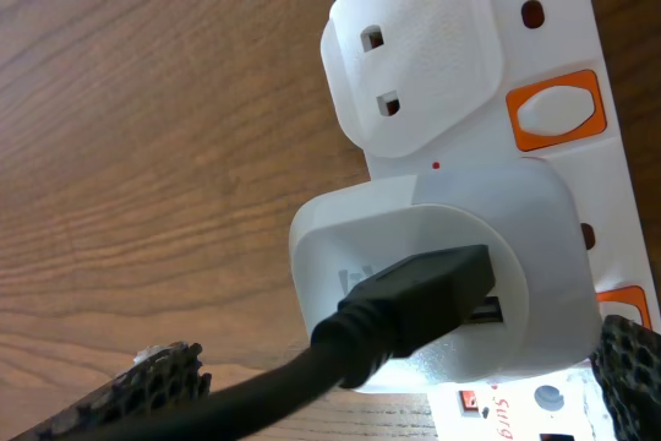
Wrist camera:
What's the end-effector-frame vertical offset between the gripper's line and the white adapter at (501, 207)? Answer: Up by 4.2 cm.
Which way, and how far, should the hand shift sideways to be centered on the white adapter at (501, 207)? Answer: Right by 2.2 cm.
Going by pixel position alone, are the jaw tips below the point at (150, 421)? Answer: No.
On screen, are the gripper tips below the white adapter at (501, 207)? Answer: Yes.
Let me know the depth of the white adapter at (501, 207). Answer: 7.4 cm.
